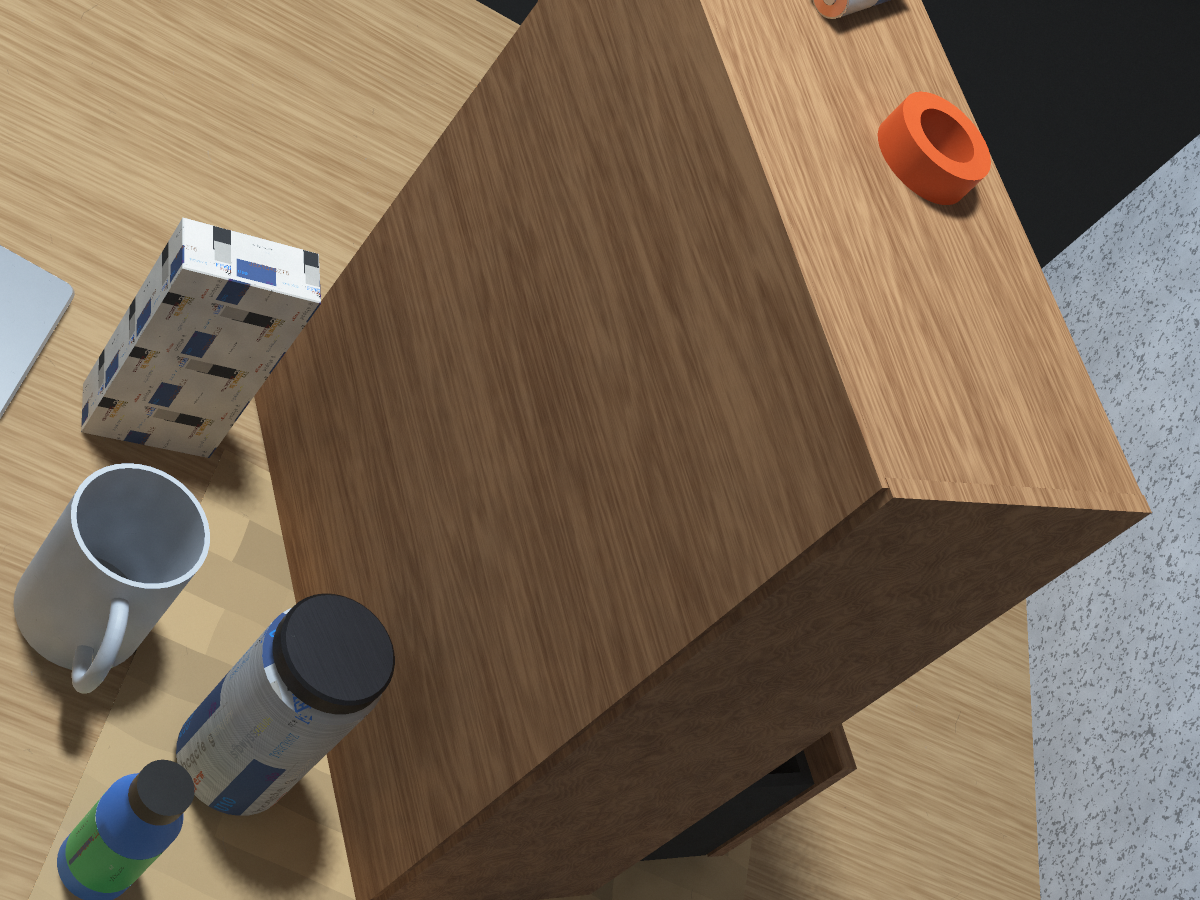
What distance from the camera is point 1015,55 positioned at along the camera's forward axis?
3.398 m

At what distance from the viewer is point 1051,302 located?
0.867 meters

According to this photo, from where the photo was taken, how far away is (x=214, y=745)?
100.9 centimetres

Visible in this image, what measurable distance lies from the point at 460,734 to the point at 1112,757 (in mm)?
597

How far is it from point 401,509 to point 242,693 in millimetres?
141

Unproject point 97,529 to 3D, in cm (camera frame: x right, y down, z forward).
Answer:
(-29.1, 4.6, 106.5)

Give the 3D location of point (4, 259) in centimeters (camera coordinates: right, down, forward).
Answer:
(-37.5, -12.0, 115.9)

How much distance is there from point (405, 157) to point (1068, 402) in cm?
72.6

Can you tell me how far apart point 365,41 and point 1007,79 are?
2107 mm

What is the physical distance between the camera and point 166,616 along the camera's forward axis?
3.602 feet

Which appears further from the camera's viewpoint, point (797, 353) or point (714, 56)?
point (714, 56)

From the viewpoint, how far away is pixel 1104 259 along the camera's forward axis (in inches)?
65.44

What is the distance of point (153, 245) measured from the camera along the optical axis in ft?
4.085

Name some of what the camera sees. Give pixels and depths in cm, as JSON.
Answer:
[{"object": "bottle", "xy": [125, 831], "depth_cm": 92.5}, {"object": "jar", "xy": [286, 703], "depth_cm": 95.4}]

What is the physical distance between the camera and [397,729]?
3.401 ft

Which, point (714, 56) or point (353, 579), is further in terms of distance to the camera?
point (353, 579)

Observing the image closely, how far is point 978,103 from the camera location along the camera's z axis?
323.0 cm

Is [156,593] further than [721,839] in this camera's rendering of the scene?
No
